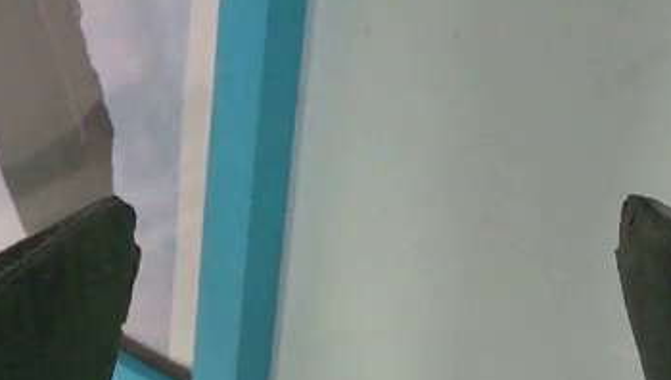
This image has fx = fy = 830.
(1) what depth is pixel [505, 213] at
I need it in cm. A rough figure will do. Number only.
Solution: 24
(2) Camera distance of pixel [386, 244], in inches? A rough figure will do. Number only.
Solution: 10
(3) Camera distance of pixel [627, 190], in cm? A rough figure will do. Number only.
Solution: 22
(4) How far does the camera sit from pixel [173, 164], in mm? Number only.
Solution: 302
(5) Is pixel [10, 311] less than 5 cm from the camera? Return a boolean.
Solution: False
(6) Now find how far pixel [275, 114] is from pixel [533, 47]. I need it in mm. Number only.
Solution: 90
